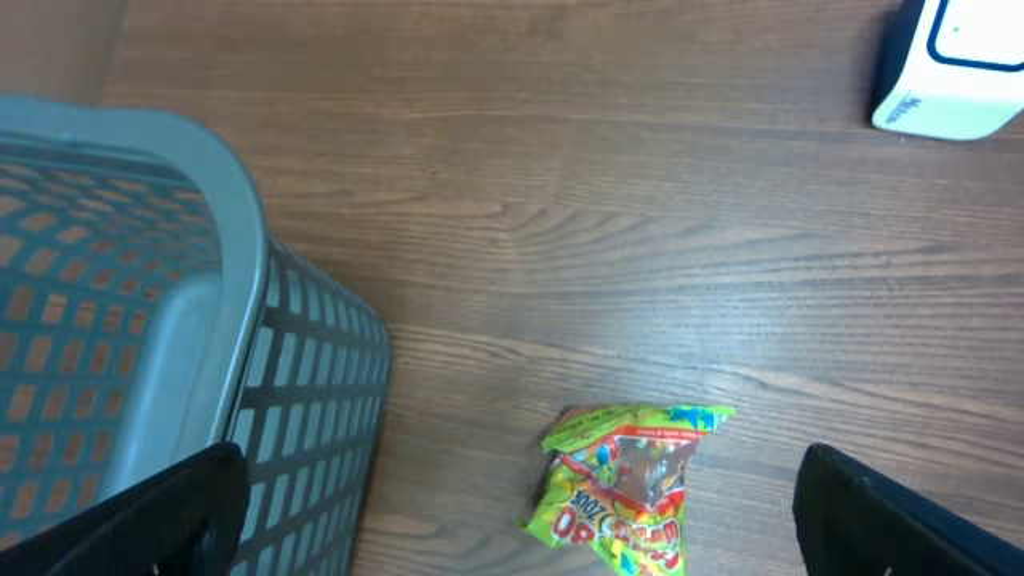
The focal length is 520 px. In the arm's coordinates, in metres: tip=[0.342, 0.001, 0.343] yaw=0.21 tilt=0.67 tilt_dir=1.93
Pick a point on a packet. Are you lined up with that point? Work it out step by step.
Packet: at (624, 447)
Spot straight below the gripper: (564, 416)
Gap right in the image ≈ 0.046 m
Gap up in the image ≈ -0.022 m
Image right, in the arm's axes = (cos(yaw), sin(yaw)) = (cos(0.21), sin(0.21)) = (0.978, 0.208)
Image up, in the arm's axes = (-sin(yaw), cos(yaw)) = (-0.208, 0.978)
Move = gap right × image right + gap up × image up = 0.046 × (0.978, 0.208) + (-0.022) × (-0.208, 0.978) = (0.050, -0.012) m
Target = tip + move = (0.342, 0.001) + (0.050, -0.012) = (0.392, -0.011) m
Length of the move = √(0.050² + (-0.012)²) = 0.051 m
Lined up (within 0.02 m)? 0.051 ≥ 0.02, so no
